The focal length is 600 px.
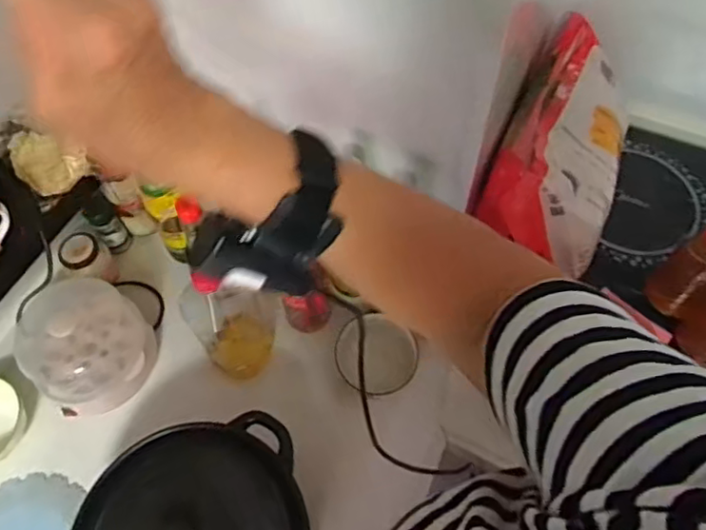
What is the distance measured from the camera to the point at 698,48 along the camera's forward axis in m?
0.905

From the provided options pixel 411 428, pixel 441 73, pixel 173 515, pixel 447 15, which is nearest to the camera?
pixel 447 15

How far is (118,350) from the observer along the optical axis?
2.660 feet

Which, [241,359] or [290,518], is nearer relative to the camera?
[290,518]

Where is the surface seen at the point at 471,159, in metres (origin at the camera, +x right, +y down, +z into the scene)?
(0.124, -0.115, 0.641)

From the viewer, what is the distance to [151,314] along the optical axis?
0.882 meters

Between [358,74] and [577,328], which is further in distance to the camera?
[358,74]

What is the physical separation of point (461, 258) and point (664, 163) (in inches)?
29.06

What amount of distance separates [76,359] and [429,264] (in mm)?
651

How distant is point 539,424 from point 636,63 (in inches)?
34.47

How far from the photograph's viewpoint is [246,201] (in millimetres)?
294

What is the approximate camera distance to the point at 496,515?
29.9 centimetres

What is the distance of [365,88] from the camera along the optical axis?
0.628 m

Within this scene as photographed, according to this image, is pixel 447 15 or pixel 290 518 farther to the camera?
pixel 290 518

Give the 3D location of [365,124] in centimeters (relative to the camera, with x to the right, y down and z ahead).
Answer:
(1.3, -16.2, 66.9)

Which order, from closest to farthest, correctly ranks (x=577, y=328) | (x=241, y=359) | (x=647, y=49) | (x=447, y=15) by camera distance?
(x=577, y=328) → (x=447, y=15) → (x=241, y=359) → (x=647, y=49)

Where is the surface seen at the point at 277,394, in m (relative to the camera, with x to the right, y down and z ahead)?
(-0.108, 0.172, 0.872)

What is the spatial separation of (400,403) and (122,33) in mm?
627

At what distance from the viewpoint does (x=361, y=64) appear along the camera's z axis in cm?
60.3

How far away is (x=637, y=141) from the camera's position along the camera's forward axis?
0.934 m

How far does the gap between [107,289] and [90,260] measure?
6.9cm

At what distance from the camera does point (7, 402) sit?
33.90 inches

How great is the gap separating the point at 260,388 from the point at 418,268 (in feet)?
1.989
